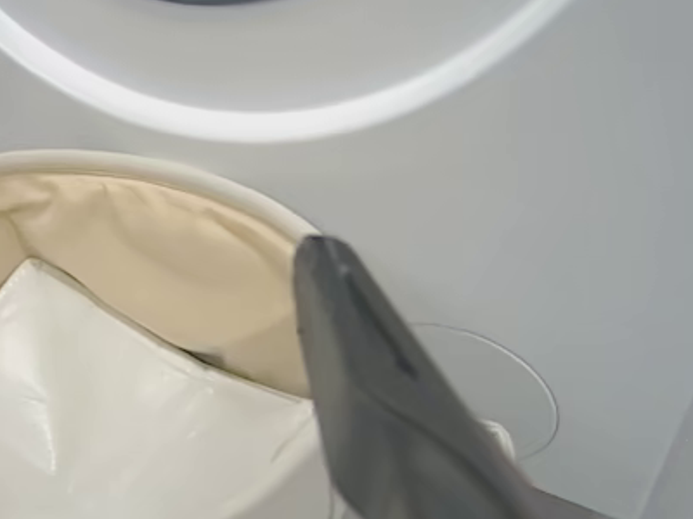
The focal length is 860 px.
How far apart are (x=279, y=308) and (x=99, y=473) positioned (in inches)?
5.81

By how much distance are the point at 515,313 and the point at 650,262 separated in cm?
7.7

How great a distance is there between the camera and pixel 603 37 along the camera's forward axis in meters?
0.378

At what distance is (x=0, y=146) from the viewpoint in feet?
1.879

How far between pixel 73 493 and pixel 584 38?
36.5cm

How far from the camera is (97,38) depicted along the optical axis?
0.504m

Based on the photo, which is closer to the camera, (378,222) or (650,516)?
(378,222)

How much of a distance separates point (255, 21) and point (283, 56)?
0.024 m

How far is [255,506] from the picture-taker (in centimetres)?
32.4

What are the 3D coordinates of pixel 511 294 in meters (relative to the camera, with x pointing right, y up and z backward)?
(0.082, -0.017, -0.485)

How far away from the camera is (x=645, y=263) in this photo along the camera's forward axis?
444 millimetres

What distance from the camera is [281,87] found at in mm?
475

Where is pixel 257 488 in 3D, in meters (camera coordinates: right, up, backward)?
(-0.034, -0.084, -0.326)

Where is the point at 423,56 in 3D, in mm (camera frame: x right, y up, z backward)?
(37, 99, -430)

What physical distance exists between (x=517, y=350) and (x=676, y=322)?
0.082 meters

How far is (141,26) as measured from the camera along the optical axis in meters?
0.487

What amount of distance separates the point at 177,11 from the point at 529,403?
0.298 metres

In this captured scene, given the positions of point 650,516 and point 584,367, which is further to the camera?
point 650,516

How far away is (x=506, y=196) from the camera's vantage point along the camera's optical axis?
44.4cm

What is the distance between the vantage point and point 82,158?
0.515 metres
